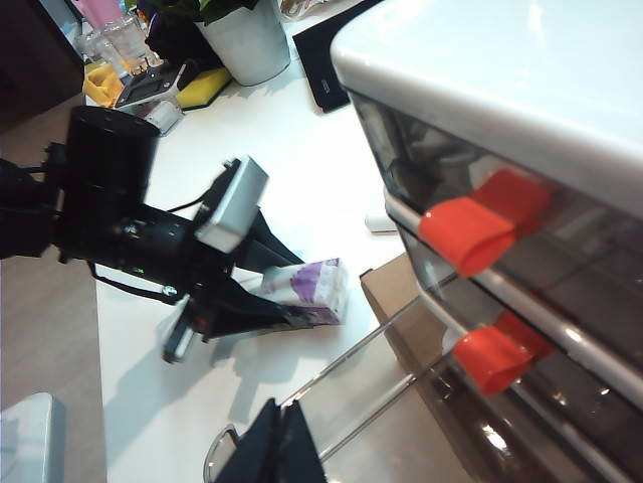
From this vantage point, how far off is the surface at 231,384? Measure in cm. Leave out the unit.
37.6
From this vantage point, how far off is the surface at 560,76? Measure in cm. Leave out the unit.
7.5
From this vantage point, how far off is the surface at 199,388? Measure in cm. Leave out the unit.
38.5
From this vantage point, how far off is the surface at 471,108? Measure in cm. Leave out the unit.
8.1
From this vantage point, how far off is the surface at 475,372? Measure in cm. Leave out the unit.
12.5
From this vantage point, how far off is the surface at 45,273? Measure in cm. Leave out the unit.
232.1
